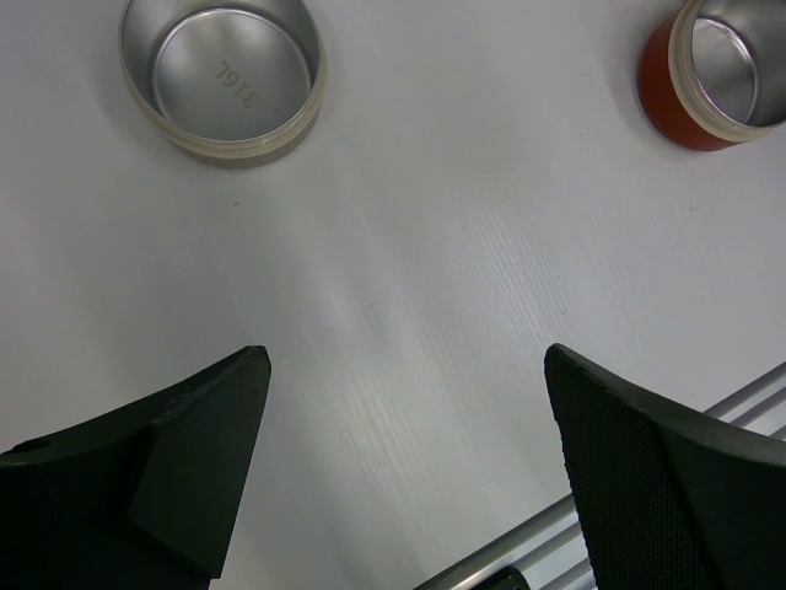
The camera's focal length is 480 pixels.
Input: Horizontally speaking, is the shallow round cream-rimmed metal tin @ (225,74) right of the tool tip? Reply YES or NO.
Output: NO
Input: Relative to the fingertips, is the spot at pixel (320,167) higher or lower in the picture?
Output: higher
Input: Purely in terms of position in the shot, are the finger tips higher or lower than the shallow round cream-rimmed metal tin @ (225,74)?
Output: lower
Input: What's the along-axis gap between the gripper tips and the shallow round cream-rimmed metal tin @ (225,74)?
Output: 23.2 cm
